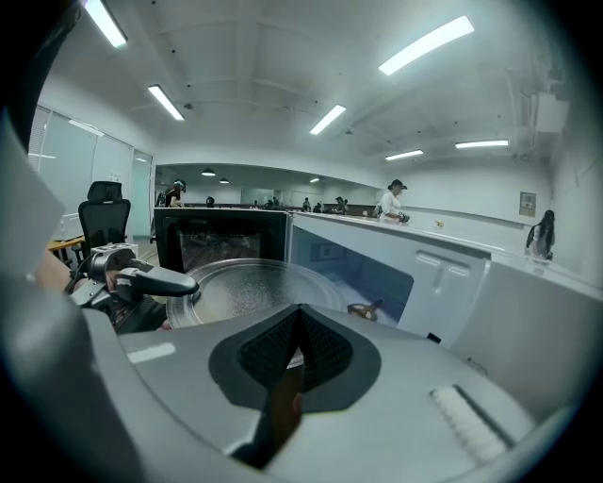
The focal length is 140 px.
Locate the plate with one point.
(250, 286)
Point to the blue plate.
I can't spot any blue plate.
